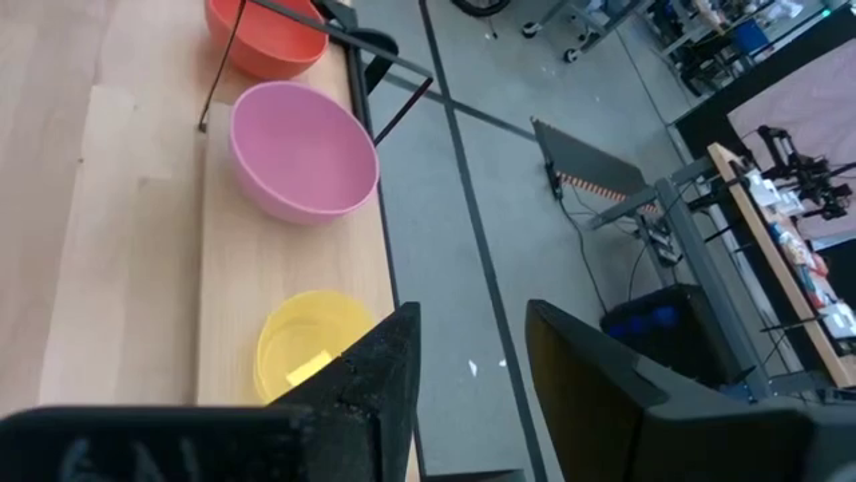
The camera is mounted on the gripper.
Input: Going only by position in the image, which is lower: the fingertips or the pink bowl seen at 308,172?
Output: the fingertips
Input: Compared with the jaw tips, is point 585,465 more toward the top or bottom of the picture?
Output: bottom
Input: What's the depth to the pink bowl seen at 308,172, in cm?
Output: 46.9cm
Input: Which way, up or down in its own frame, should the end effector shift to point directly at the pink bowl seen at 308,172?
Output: down
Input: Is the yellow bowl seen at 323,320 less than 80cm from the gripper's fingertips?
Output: yes
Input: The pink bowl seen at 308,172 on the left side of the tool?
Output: yes
